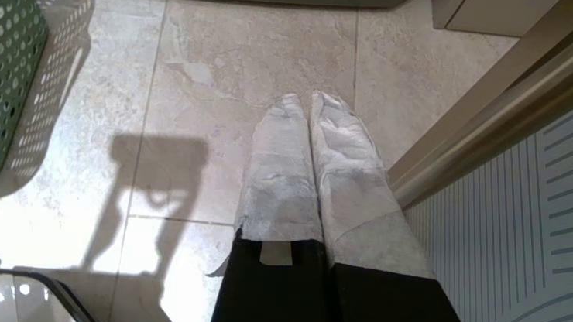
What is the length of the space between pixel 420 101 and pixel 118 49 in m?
0.480

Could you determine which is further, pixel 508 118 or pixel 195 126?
pixel 195 126

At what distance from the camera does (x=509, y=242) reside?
0.350 meters

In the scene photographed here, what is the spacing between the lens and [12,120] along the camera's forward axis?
2.274 ft

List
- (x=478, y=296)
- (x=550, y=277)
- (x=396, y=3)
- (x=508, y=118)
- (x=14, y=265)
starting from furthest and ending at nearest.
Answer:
(x=396, y=3) > (x=14, y=265) > (x=478, y=296) > (x=550, y=277) > (x=508, y=118)

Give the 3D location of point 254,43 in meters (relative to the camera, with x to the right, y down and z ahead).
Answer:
(-0.054, -0.189, 0.790)

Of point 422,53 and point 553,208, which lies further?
point 422,53

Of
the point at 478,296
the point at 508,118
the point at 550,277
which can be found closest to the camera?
the point at 508,118

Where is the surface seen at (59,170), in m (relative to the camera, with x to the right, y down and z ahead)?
(-0.333, 0.013, 0.717)

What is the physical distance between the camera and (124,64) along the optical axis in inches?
30.18

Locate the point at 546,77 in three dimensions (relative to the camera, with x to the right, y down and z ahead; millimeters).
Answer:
(98, -32, 192)

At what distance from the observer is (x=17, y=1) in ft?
2.097

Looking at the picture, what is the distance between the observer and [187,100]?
75.8 cm

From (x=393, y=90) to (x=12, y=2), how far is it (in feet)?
1.828

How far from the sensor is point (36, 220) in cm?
69.6

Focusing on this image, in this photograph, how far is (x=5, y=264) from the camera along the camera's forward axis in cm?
68.0

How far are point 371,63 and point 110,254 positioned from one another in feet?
1.584

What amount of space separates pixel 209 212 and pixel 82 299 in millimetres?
204

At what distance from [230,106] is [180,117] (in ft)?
0.255

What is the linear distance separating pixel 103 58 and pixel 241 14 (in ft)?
0.761

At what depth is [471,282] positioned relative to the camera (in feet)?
1.336

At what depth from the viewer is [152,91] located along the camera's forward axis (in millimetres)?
758

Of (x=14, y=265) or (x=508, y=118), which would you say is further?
(x=14, y=265)
